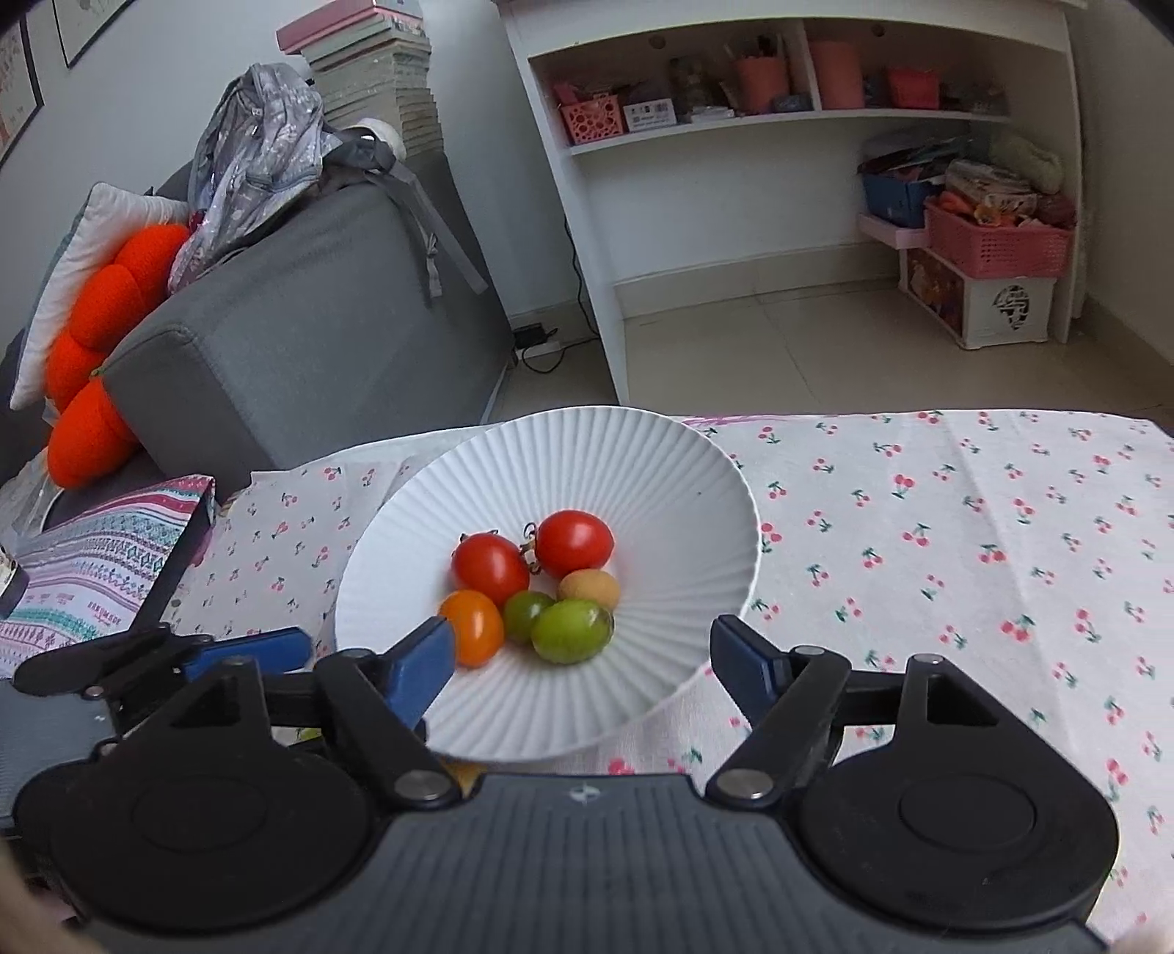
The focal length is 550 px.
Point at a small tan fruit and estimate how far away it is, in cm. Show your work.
Pixel: (590, 586)
Edges: (562, 580), (620, 593)
Size in pixels = √((620 - 562)² + (593 - 580)²) = 59 px
Real size ≈ 2.7 cm
Distance from the camera = focal length · real size / size in pixels = 550 · 2.7 / 59 = 25.2 cm
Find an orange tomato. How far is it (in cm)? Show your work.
Pixel: (472, 626)
Edges: (460, 590), (488, 662)
Size in pixels = √((488 - 460)² + (662 - 590)²) = 77 px
Real size ≈ 3.5 cm
Distance from the camera = focal length · real size / size in pixels = 550 · 3.5 / 77 = 25.0 cm
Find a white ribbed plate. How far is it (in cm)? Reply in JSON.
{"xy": [660, 469], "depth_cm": 28.6}
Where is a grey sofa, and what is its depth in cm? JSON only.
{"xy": [294, 330], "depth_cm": 48.9}
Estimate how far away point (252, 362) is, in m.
0.43
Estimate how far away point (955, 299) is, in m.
0.84
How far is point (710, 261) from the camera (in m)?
1.17
